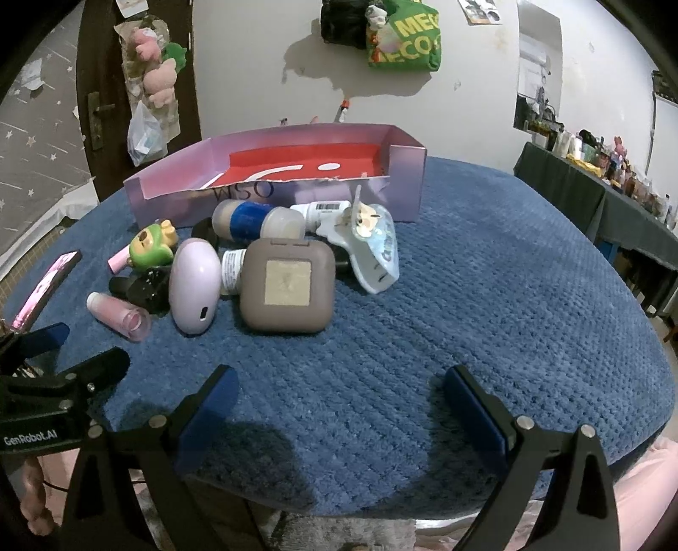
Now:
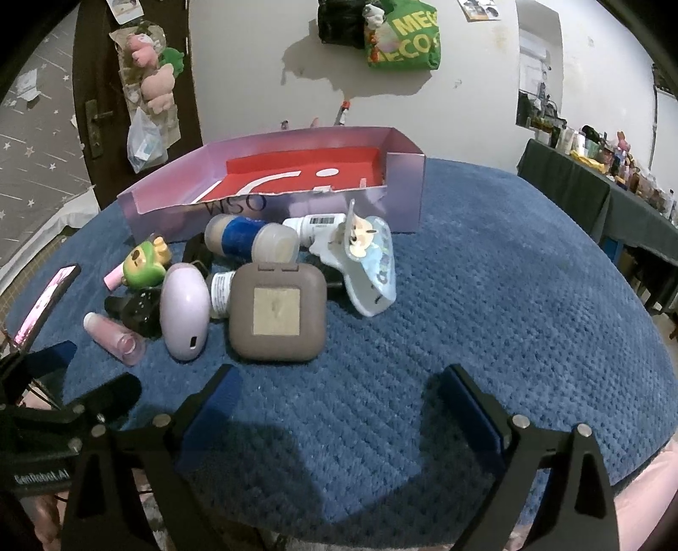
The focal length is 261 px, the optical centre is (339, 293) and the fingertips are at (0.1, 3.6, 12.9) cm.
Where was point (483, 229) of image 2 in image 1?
[479, 222]
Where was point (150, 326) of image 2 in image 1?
[157, 304]
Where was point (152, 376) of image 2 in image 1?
[158, 351]
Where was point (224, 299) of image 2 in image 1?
[235, 275]
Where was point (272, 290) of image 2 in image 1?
[284, 263]
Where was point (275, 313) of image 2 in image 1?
[286, 285]
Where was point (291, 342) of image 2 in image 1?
[301, 312]
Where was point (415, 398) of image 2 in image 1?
[419, 368]
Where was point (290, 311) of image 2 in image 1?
[300, 284]
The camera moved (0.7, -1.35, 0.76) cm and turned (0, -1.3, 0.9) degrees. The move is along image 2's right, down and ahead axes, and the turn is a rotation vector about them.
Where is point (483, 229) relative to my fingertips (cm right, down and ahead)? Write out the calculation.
Same point in image 1: (479, 222)
Lens distortion: too large to triangulate
Estimated depth: about 22.4 cm
Right of the camera: about 14.2 cm
Down from the camera: about -6.3 cm
Offset = (right, down, depth) - fingertips = (14.2, -6.3, 22.4) - (0.1, 3.6, 12.9) = (14.1, -9.9, 9.5) cm
Would the fingertips close on that exact spot? no
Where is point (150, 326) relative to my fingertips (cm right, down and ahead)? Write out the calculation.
Same point in image 1: (157, 304)
Lens distortion: too large to triangulate
Estimated depth: about 13.5 cm
Right of the camera: about -12.2 cm
Down from the camera: about 2.1 cm
Offset = (right, down, depth) - fingertips = (-12.2, 2.1, 13.5) - (0.1, 3.6, 12.9) = (-12.3, -1.5, 0.6) cm
Would the fingertips close on that exact spot? no
